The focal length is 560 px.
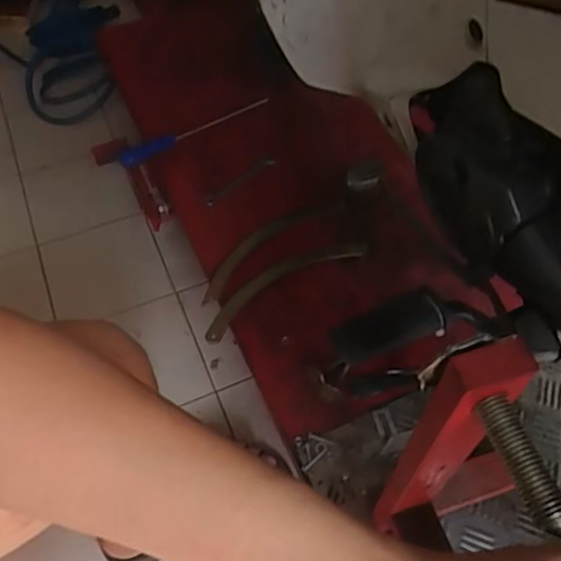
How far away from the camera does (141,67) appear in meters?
1.102

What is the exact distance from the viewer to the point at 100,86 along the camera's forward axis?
1135mm

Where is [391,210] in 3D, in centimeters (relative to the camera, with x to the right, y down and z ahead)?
(15.7, -9.9, 79.2)

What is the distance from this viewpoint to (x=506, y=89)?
1.260ft

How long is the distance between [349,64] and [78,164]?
2.099 feet

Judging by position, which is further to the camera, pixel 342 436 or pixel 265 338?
pixel 265 338

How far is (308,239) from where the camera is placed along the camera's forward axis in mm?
775

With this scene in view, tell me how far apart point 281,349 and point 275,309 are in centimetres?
5.7

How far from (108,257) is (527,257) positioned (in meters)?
0.727

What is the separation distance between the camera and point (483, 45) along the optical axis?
39.6 cm

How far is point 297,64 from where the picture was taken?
60.2cm

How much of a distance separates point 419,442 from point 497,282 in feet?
0.717

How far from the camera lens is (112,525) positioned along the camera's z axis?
0.804 feet

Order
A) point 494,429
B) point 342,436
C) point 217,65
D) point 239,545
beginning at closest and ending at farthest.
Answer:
point 239,545 → point 494,429 → point 342,436 → point 217,65

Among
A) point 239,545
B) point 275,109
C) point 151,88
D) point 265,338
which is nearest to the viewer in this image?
point 239,545

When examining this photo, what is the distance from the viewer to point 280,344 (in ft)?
2.281

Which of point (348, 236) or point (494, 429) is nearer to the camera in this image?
point (494, 429)

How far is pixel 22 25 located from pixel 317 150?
2.655 ft

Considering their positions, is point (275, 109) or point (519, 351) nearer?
point (519, 351)

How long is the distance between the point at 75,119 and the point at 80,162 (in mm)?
124

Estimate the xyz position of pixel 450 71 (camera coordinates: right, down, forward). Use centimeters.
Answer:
(13.5, -16.6, 44.7)

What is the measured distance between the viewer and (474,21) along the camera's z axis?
0.395 m

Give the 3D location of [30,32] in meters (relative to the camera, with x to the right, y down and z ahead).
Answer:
(-0.517, -0.512, 1.162)
